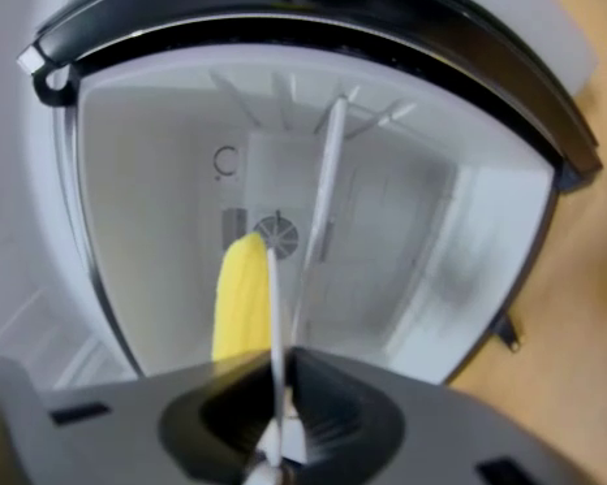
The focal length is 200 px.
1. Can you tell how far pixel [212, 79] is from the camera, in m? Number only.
0.101
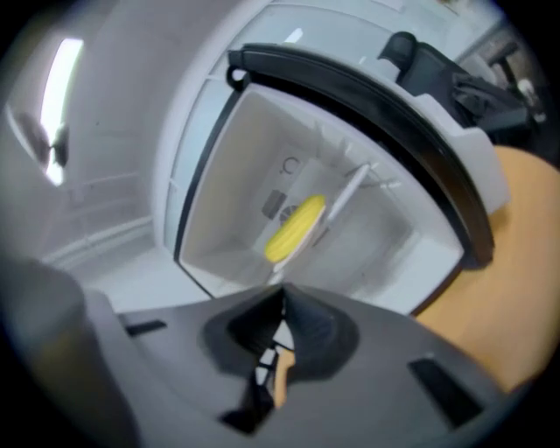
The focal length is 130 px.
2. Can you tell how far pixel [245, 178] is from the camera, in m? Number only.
0.281
